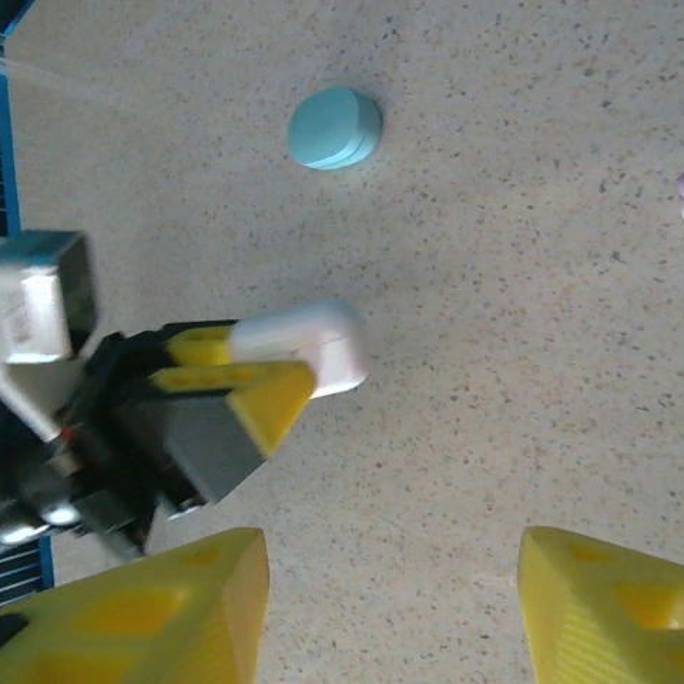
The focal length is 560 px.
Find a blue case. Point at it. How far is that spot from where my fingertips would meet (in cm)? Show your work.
Where the fingertips would meet: at (392, 554), depth ≈ 9.3 cm
Blue case: at (335, 127), depth ≈ 31.5 cm
Forward = object depth − fingertip depth = 31.5 − 9.3 = 22.2 cm
Right of the fingertips ≈ -2.9 cm
Down from the fingertips ≈ -15.9 cm
Distance = √(forward² + right² + down²) = √(22.2² + (-2.9)² + (-15.9)²) = 27.5 cm
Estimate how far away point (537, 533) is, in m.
0.085
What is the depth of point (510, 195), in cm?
27.7
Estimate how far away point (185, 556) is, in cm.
7.9
